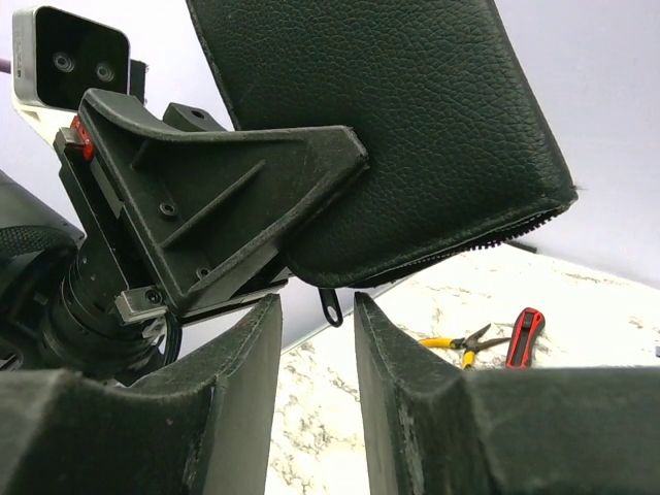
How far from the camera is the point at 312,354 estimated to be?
714mm

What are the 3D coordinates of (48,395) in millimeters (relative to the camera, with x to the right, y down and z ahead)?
(-23, 12, 33)

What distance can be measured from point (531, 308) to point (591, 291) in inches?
4.83

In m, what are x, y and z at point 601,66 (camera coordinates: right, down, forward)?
(0.393, -0.267, 0.584)

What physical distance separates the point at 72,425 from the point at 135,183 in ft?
0.443

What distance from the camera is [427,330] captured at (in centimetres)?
69.7

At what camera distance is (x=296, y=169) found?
12.5 cm

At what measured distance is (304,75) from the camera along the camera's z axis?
125 millimetres

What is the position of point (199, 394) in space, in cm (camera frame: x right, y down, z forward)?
(-2.0, 2.2, 6.0)

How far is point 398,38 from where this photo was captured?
108mm

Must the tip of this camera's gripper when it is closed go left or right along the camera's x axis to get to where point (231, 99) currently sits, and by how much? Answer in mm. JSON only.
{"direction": "left", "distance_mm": 30}

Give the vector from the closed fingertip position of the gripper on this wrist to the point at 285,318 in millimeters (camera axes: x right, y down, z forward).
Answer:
(-84, 110, 619)

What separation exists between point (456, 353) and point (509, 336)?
90 mm

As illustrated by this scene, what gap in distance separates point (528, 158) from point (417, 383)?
2.35 inches

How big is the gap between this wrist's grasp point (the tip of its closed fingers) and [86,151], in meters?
0.112

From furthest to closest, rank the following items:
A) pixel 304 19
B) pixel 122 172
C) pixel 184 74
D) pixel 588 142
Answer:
pixel 588 142 > pixel 184 74 > pixel 122 172 > pixel 304 19

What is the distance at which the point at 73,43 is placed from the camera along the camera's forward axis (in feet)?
0.584

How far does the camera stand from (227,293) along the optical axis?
14.6 cm

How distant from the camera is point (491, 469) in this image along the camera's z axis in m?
0.029

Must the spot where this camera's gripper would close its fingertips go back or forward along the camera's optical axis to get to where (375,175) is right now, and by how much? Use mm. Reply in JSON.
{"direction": "back", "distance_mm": 33}

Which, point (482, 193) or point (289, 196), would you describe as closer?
point (482, 193)

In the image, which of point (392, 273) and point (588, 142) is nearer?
point (392, 273)

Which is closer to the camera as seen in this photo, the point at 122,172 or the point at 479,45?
the point at 479,45

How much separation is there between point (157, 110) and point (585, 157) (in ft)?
2.188

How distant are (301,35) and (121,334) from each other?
158 mm

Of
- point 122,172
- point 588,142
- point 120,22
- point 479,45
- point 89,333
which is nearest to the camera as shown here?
point 479,45

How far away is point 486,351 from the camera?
24.66 inches
